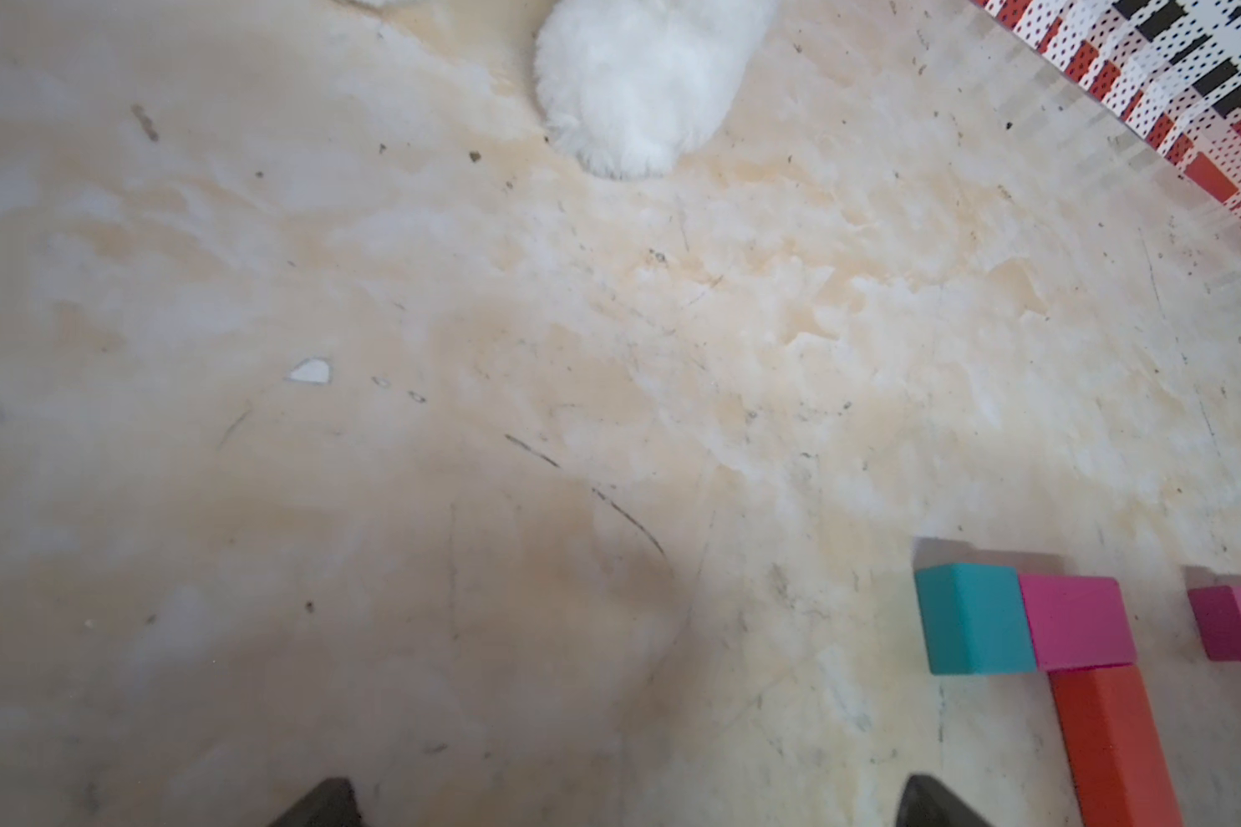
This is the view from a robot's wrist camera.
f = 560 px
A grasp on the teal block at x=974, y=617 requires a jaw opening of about 3.2 cm.
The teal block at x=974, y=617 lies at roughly 16.4 cm from the camera.
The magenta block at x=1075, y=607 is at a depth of 18.8 cm.
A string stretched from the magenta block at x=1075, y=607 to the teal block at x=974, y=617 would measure 5.4 cm.
